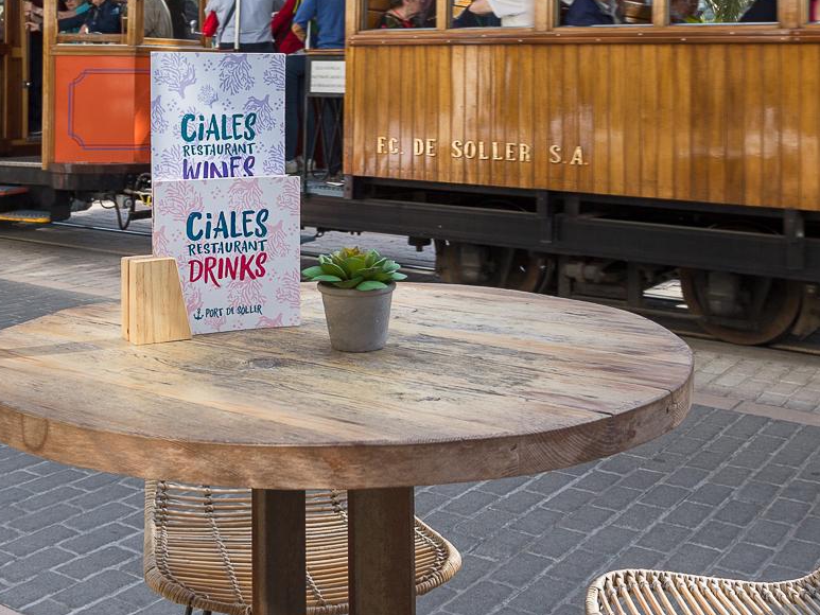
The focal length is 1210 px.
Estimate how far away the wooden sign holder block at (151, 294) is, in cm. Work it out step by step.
Edge pixels: (156, 255), (156, 343)
Physical span ~ 16.4 cm
Span in pixels = 343 - 255 = 88 px
Distance = focal length * physical span / span in pixels = 1210 * 16.4 / 88 = 225.5 cm
